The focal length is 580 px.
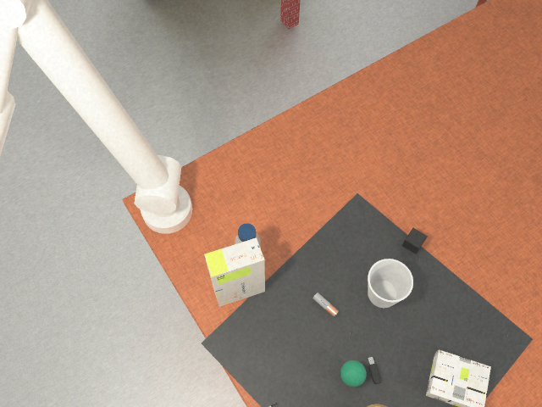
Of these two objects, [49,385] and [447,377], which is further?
[49,385]

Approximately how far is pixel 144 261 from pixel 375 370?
931 millimetres

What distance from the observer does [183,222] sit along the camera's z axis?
3.572 ft

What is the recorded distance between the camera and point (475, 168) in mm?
1171

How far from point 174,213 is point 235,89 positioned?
100.8 centimetres

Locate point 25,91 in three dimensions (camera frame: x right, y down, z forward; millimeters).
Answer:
(-846, -387, 1993)

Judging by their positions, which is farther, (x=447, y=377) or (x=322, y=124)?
(x=322, y=124)

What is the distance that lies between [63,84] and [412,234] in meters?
0.658

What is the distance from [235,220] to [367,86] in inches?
16.70

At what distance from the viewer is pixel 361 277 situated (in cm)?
106.5

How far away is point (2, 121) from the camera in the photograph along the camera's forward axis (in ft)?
2.248

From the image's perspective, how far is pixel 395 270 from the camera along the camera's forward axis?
1.020 metres

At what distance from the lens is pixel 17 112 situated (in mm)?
1954

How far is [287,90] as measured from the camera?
6.567ft

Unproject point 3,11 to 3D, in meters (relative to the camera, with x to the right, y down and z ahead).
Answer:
(-0.279, -0.200, 0.604)

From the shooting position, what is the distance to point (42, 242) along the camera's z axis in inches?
68.74

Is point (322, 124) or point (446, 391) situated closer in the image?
point (446, 391)
